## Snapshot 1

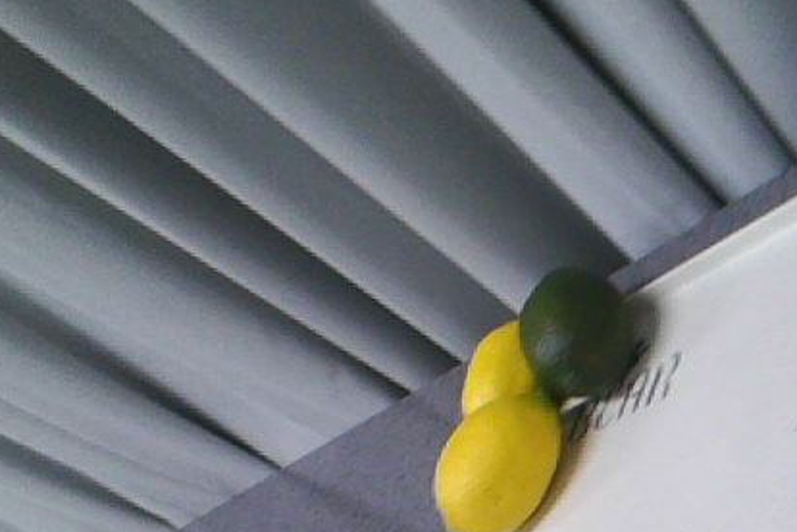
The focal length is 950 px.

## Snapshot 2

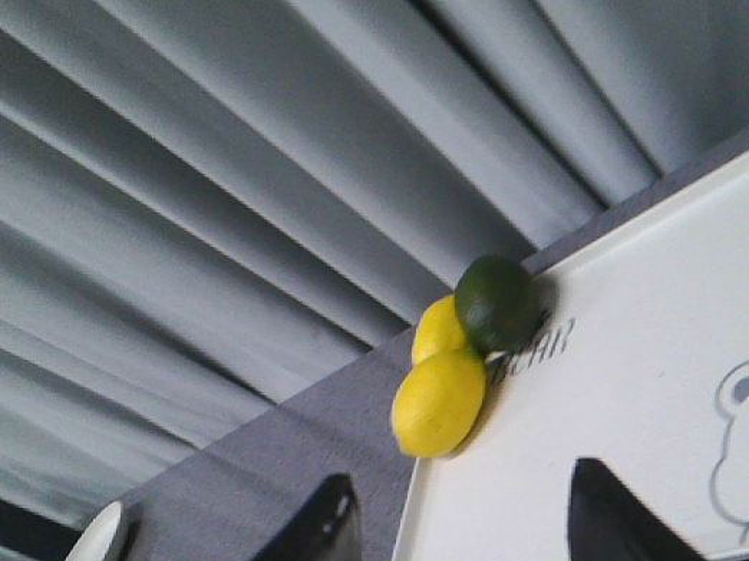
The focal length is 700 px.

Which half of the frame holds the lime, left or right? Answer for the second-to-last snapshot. right
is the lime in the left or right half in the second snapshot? right
